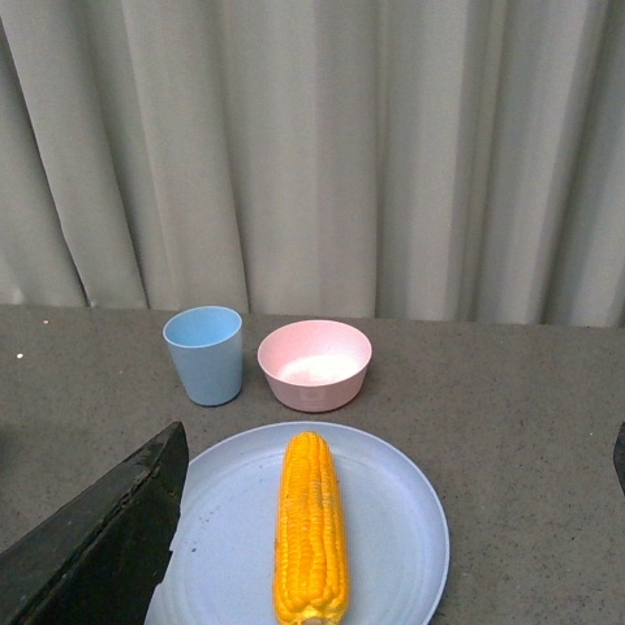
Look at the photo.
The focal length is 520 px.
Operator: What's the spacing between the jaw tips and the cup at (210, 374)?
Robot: 17.5 inches
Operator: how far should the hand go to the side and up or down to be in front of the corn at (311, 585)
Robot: left: 1.2 inches, down: 9.1 inches
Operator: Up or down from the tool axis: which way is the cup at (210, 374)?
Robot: down
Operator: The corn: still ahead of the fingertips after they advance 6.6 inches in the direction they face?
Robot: no
